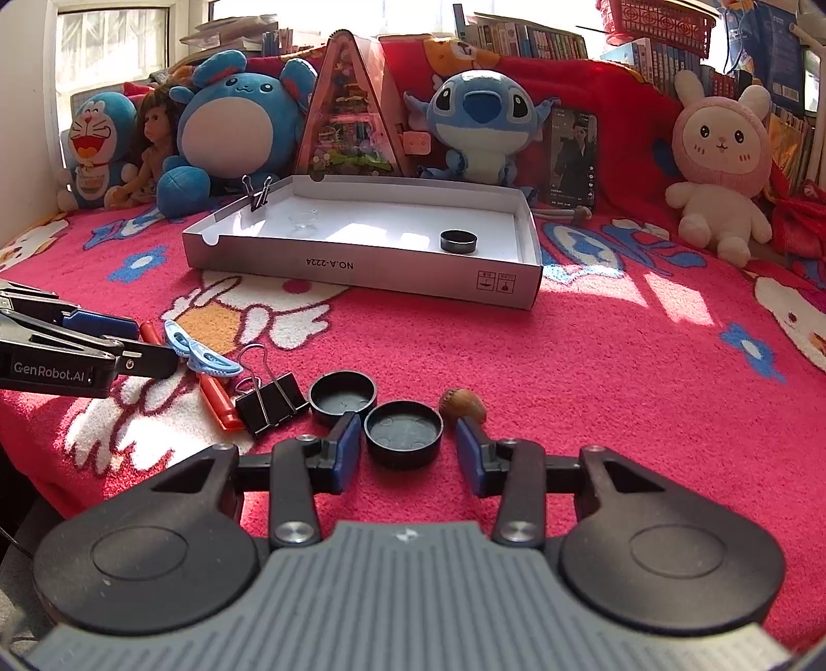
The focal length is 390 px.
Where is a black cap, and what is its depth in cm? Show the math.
Pixel: (404, 432)
Edges: (398, 469), (407, 400)
Size in pixels = √((407 − 398)² + (469 − 400)²) = 70 px
Real size ≈ 3.0 cm
Depth = focal length × real size / size in pixels = 390 × 3.0 / 70 = 16.7 cm
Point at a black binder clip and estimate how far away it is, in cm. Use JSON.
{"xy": [271, 400], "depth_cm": 17.6}
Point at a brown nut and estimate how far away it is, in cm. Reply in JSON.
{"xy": [463, 405], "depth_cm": 17.4}
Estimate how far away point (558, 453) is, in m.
0.165
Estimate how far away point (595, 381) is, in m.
0.205
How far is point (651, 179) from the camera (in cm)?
48.1
